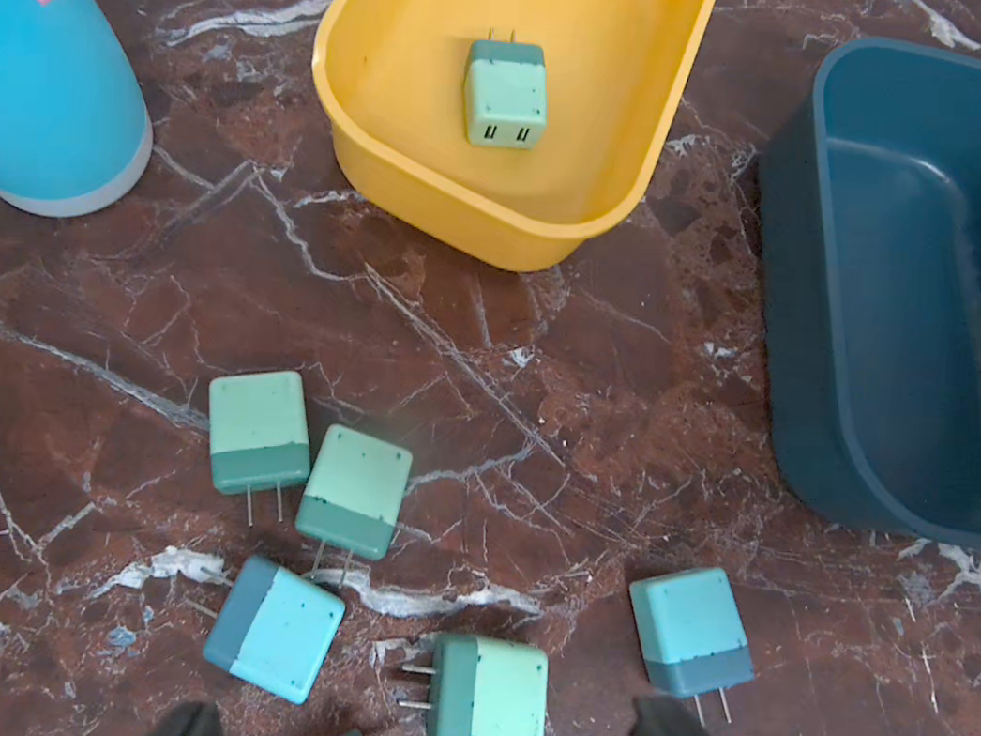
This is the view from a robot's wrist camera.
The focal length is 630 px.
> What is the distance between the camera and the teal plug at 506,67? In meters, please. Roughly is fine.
Its depth is about 0.33 meters.
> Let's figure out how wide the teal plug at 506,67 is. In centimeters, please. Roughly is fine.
Best guess: 4 centimeters.
